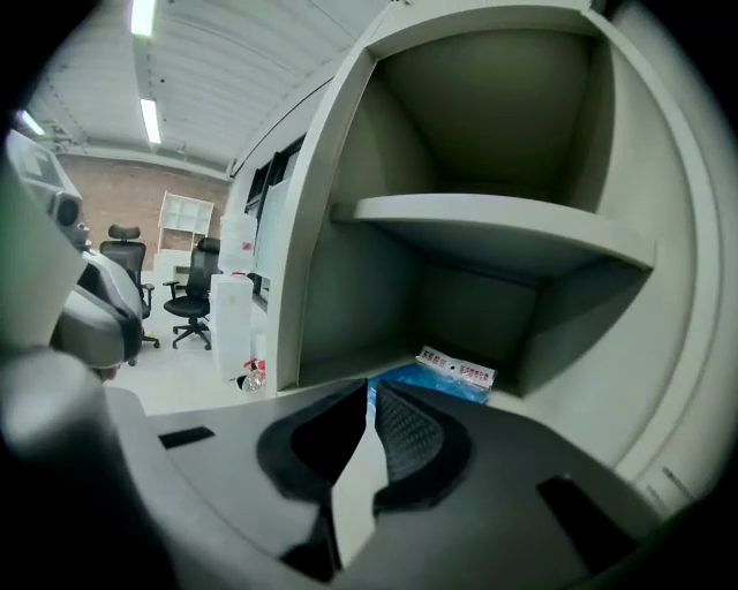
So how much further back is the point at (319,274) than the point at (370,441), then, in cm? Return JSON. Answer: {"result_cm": 7.5}
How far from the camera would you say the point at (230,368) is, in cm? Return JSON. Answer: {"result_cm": 111.3}
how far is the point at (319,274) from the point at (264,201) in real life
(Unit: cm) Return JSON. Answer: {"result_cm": 283.9}
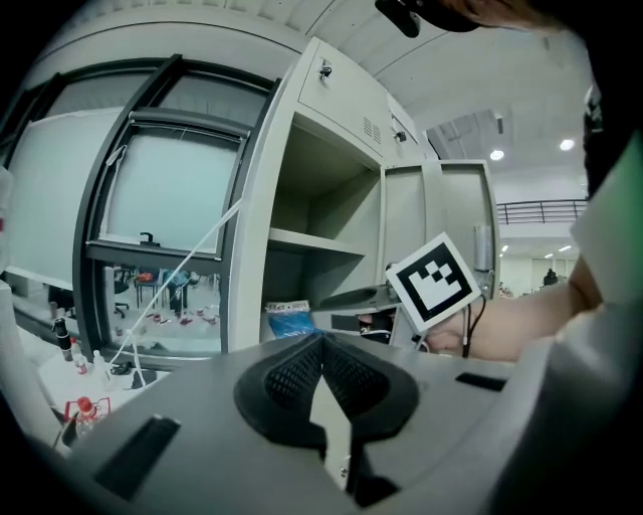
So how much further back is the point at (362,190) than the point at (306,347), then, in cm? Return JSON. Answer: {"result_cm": 33.5}
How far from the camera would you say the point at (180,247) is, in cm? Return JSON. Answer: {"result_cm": 64.8}
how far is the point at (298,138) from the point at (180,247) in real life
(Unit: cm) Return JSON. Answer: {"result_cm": 83.7}
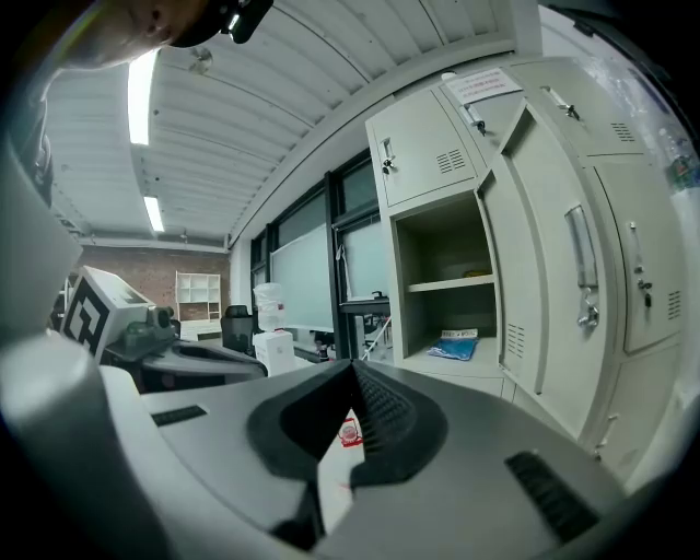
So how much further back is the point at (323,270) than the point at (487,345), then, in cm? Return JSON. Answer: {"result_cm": 141.2}
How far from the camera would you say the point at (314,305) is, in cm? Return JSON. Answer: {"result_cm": 192.4}
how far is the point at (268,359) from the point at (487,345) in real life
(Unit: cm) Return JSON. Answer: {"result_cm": 151.0}
